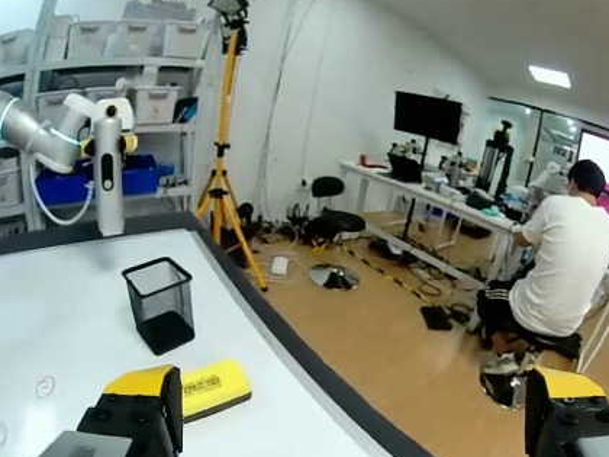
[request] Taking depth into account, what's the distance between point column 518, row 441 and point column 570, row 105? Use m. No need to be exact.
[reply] 5.4 meters
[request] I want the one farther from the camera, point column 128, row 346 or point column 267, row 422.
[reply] point column 128, row 346
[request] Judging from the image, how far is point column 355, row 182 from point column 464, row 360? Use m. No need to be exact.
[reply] 2.4 meters
